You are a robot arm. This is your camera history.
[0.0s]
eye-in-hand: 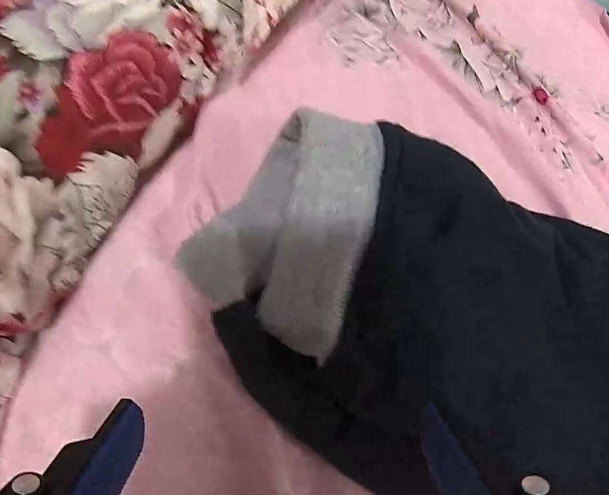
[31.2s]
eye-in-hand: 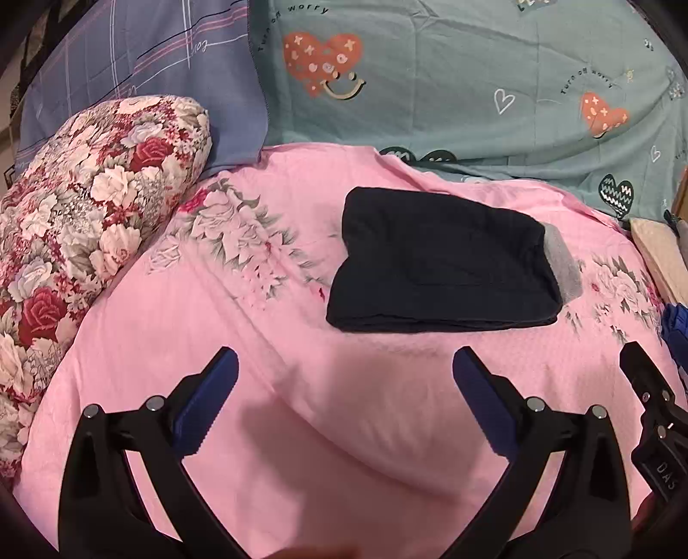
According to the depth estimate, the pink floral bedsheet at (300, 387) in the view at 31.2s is 188 mm from the camera.
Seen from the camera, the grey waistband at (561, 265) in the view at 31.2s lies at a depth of 204 mm.
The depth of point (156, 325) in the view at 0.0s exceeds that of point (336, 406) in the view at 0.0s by 23 mm.
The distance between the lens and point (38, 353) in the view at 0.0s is 153 mm.
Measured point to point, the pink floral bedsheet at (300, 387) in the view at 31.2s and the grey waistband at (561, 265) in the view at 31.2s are 275 mm apart.
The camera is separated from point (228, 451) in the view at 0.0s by 148 mm.
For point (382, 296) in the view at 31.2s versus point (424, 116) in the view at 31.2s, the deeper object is point (424, 116) in the view at 31.2s.
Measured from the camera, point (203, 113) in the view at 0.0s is 222 mm away.
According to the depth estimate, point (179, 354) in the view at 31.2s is 201 mm from the camera.
